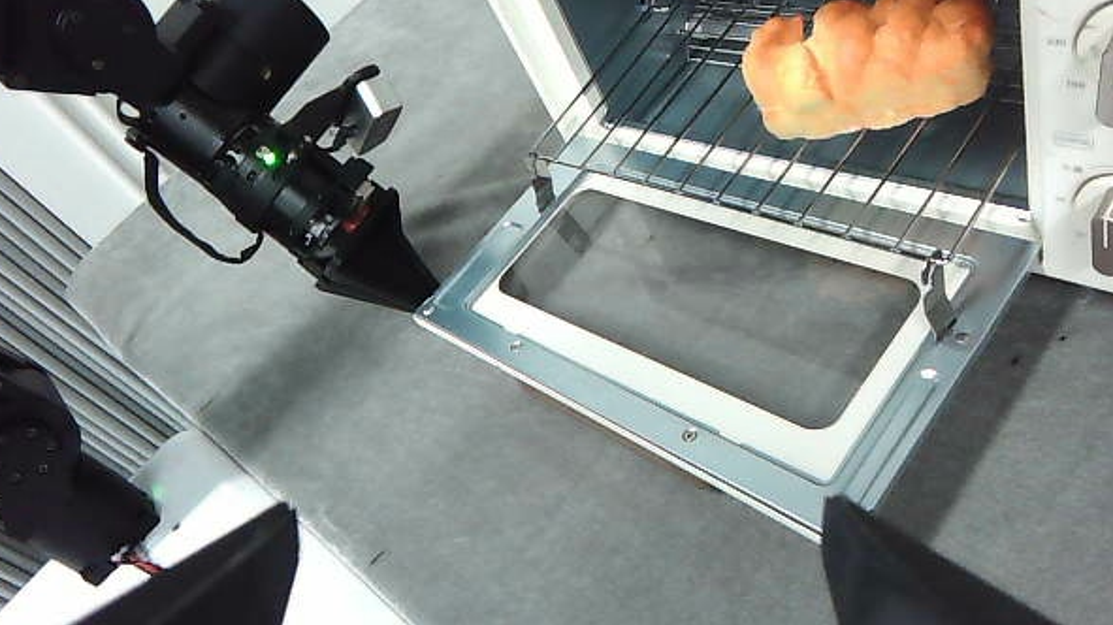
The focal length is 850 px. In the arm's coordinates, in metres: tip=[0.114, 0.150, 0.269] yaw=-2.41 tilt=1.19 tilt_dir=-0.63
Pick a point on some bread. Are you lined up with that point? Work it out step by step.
Bread: at (897, 61)
Where the gripper would land if lowered vertically: below the image
Gap right in the image ≈ 0.093 m
Gap up in the image ≈ 0.262 m
Image right, in the arm's axes = (cos(yaw), sin(yaw)) = (cos(-2.41), sin(-2.41)) = (-0.744, -0.668)
Image up, in the arm's axes = (-sin(yaw), cos(yaw)) = (0.668, -0.744)
Move = gap right × image right + gap up × image up = 0.093 × (-0.744, -0.668) + 0.262 × (0.668, -0.744) = (0.106, -0.257) m
Goal = tip + move = (0.114, 0.150) + (0.106, -0.257) = (0.220, -0.107) m
Distance to move = √(0.106² + (-0.257)²) = 0.278 m
Lined up (within 0.02 m)? 0.278 ≥ 0.02, so no
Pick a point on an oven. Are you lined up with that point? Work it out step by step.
Oven: at (759, 305)
Where the gripper would land if lowered vertically: below the image
Gap right in the image ≈ 0.001 m
Gap up in the image ≈ 0.265 m
Image right, in the arm's axes = (cos(yaw), sin(yaw)) = (cos(-2.41), sin(-2.41)) = (-0.744, -0.668)
Image up, in the arm's axes = (-sin(yaw), cos(yaw)) = (0.668, -0.744)
Move = gap right × image right + gap up × image up = 0.001 × (-0.744, -0.668) + 0.265 × (0.668, -0.744) = (0.176, -0.198) m
Goal = tip + move = (0.114, 0.150) + (0.176, -0.198) = (0.290, -0.048) m
Distance to move = √(0.176² + (-0.198)²) = 0.265 m
Lined up (within 0.02 m)? 0.265 ≥ 0.02, so no
